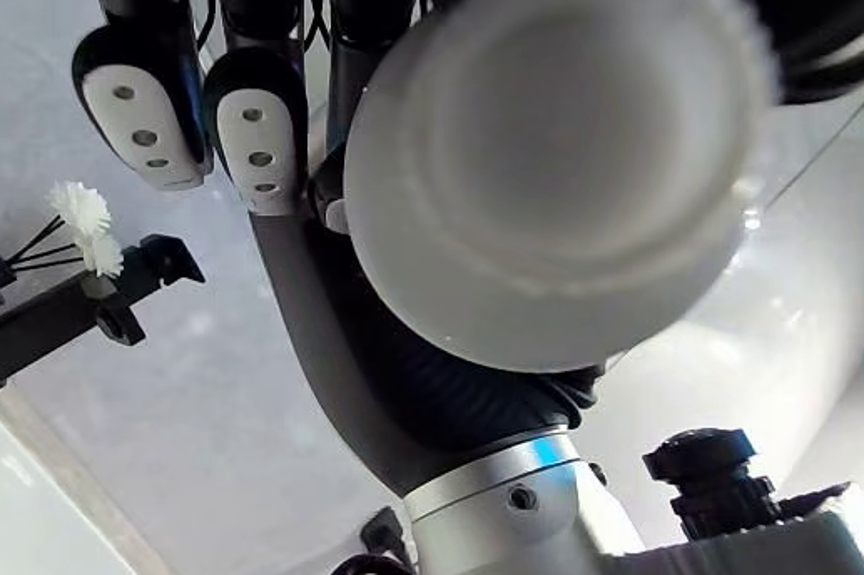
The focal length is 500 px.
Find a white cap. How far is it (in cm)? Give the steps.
Location: (555, 139)
Opposite edges: (359, 109), (751, 195)
Apparent span = √((751 − 359)² + (195 − 109)²) = 401 px
Actual span ≈ 6.3 cm
Depth = focal length × actual span ÷ apparent span = 500 × 6.3 ÷ 401 = 7.9 cm
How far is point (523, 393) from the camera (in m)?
0.14
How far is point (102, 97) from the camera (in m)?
0.09
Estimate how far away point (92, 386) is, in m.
0.45
